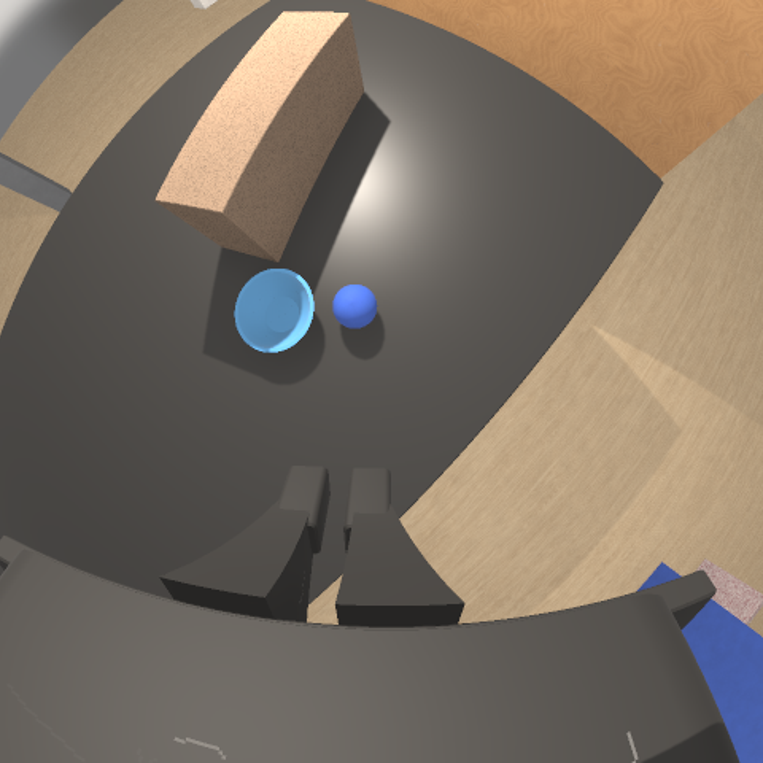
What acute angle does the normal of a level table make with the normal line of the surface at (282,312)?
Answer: about 0 degrees
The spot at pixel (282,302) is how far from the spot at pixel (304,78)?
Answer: about 0.229 m
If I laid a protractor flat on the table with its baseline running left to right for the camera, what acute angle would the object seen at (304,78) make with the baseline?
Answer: about 70 degrees
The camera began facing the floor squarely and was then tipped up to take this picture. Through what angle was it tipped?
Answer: about 4 degrees
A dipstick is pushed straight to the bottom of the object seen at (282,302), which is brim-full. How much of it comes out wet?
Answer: about 0.027 m
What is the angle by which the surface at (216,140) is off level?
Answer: about 0 degrees
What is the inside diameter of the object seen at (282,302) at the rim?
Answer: about 0.077 m
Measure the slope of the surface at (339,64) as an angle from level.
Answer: about 90 degrees
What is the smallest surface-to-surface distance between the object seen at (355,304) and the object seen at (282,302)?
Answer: about 0.018 m
